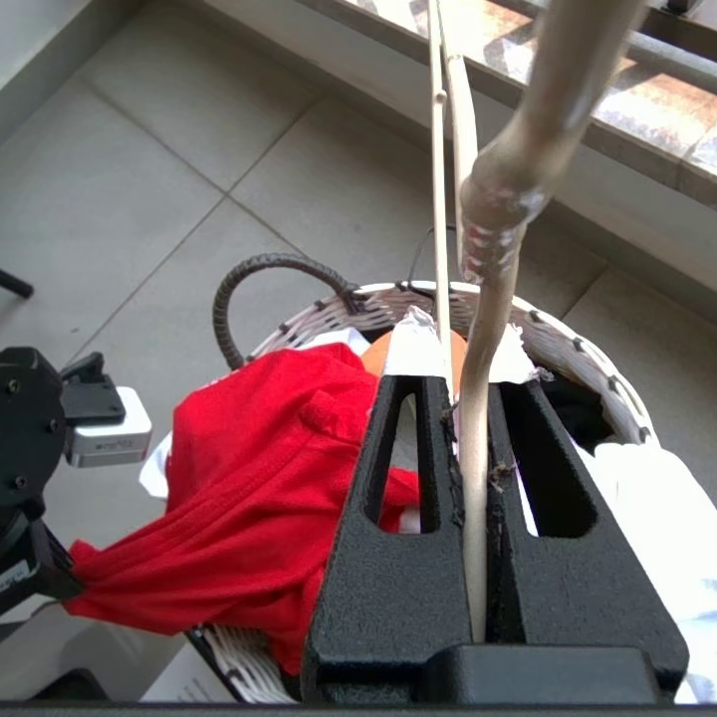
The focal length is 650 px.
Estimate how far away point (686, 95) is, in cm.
56.5
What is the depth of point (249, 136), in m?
1.114
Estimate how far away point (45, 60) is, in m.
1.298
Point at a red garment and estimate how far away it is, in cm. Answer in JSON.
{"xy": [220, 564], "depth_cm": 38.4}
